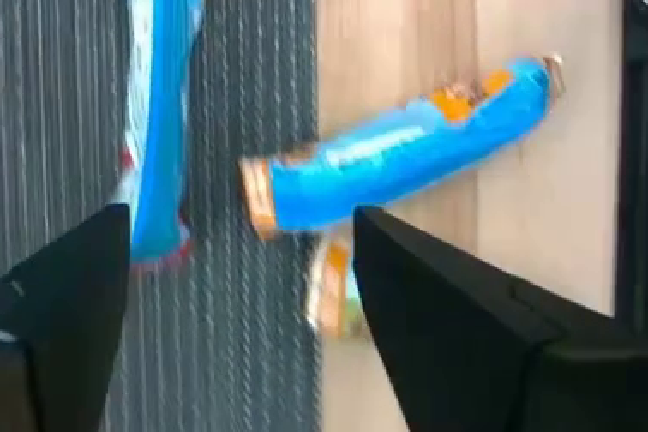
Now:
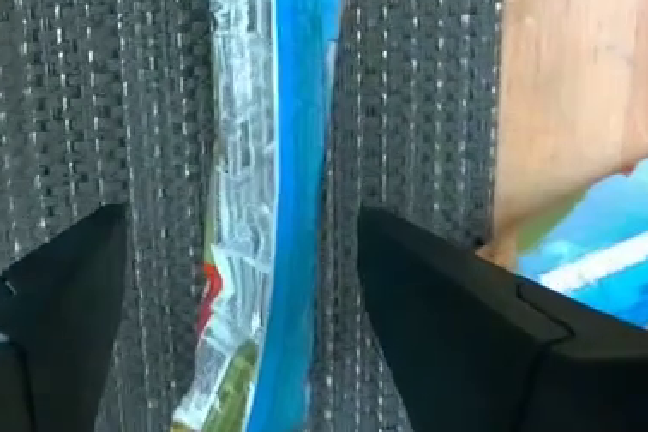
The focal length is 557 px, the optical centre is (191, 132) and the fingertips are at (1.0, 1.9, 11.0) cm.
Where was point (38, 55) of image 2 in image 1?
[26, 18]
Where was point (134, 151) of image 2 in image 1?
[82, 80]
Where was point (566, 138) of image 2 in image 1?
[363, 82]
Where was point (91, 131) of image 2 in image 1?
[55, 68]
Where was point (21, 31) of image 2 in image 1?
[16, 3]
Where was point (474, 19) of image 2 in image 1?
[297, 6]
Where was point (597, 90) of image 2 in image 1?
[381, 53]
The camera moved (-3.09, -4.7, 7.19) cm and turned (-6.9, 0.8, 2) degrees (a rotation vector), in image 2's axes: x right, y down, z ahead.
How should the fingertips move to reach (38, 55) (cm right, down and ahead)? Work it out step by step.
Match in image 1: (26, 18)
Lens distortion: small
With the camera's turn undone = (26, 18) rotated by (6.9, -0.8, -2) degrees = (7, -48)
Shift in y = -48 - 55 = -103 px
Pixels from centre = -48 - 132 = -180 px
Depth = (focal length * move down - pixels from centre * move ahead) / shift = (557 * (-4.7) - (-180) * 7.19) / (-103) = (-2617.9 - (-1294.2)) / (-103) = -1323.7 / (-103) = 12.9 cm
Right of the camera = (x - centre x) * depth / focal length = (38 - 191) * 12.9 / 557 = -3.5 cm
Down from the camera = (y - centre y) * depth / focal length = (55 - 132) * 12.9 / 557 = -1.8 cm
Offset = (right, down, depth) - fingertips = (-3.5, -1.8, 12.9) - (1.0, 1.9, 11.0) = (-4.5, -3.7, 1.9) cm
Between the fingers? no
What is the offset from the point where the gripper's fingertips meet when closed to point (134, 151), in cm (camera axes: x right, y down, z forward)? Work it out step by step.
Match in image 1: (82, 80)
Lens distortion: small
With the camera's turn undone = (82, 80) rotated by (6.9, -0.8, -2) degrees = (69, 15)
Shift in y = 15 - 151 = -136 px
Pixels from centre = 15 - 132 = -117 px
Depth = (focal length * move down - pixels from centre * move ahead) / shift = (557 * (-4.7) - (-117) * 7.19) / (-136) = (-2617.9 - (-841.23)) / (-136) = -1776.67 / (-136) = 13.1 cm
Right of the camera = (x - centre x) * depth / focal length = (134 - 191) * 13.1 / 557 = -1.3 cm
Down from the camera = (y - centre y) * depth / focal length = (151 - 132) * 13.1 / 557 = 0.4 cm
Offset = (right, down, depth) - fingertips = (-1.3, 0.4, 13.1) - (1.0, 1.9, 11.0) = (-2.3, -1.5, 2.1) cm
Between the fingers? no
